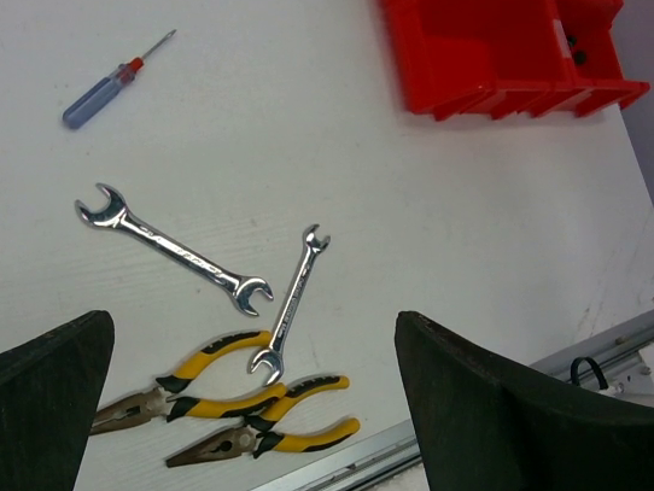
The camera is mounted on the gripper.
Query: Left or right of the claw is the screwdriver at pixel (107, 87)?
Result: left
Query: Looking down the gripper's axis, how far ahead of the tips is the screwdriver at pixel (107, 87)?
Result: 0.265 m
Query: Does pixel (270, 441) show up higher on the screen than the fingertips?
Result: no
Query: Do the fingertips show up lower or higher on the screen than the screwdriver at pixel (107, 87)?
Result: lower
